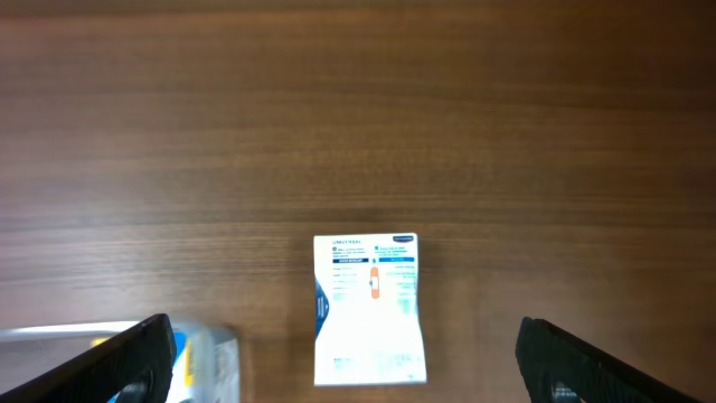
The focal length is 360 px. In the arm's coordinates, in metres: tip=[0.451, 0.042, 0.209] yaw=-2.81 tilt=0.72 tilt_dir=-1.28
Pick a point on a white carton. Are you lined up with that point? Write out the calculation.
White carton: pixel (369, 336)
Where the gripper would land if lowered straight down: (348, 319)
Error right in the picture ≈ 0.015 m
Error up in the picture ≈ -0.012 m
Picture right, in the arm's axes = (cos(yaw), sin(yaw)) = (cos(-2.81), sin(-2.81)) = (-0.946, -0.326)
Picture up, in the arm's axes = (-sin(yaw), cos(yaw)) = (0.326, -0.946)
Move = error right × picture right + error up × picture up = 0.015 × (-0.946, -0.326) + (-0.012) × (0.326, -0.946) = (-0.018, 0.006) m
New position = tip + move = (0.451, 0.042) + (-0.018, 0.006) = (0.433, 0.048) m
Length of the move = √((-0.018)² + 0.006²) = 0.019 m
Lined up (within 0.02 m)? 0.019 < 0.02, so yes
